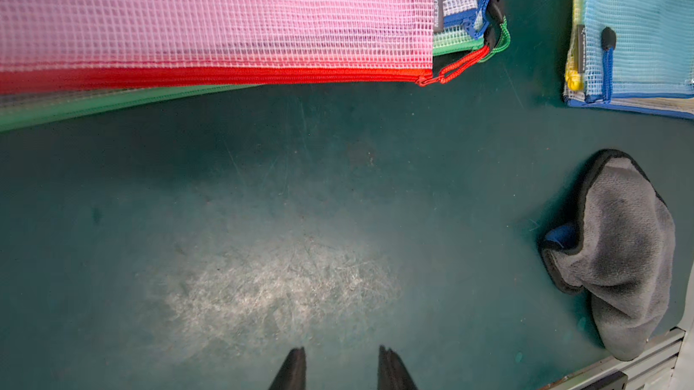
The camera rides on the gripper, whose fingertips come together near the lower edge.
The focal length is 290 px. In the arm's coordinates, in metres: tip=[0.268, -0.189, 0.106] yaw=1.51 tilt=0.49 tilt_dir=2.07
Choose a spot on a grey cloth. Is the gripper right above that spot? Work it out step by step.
Grey cloth: at (617, 263)
Going straight down, the gripper lands at: (284, 263)
Error right in the picture ≈ 0.323 m
Error up in the picture ≈ -0.042 m
Picture right, in the arm's axes = (cos(yaw), sin(yaw)) = (cos(1.51), sin(1.51)) = (0.061, 0.998)
Picture up, in the arm's axes = (-sin(yaw), cos(yaw)) = (-0.998, 0.061)
Move = error right × picture right + error up × picture up = 0.323 × (0.061, 0.998) + (-0.042) × (-0.998, 0.061) = (0.062, 0.320) m
New position = tip + move = (0.268, -0.189) + (0.062, 0.320) = (0.330, 0.131) m
Distance to move = √(0.062² + 0.320²) = 0.326 m
Lined up (within 0.02 m)? 0.326 ≥ 0.02, so no
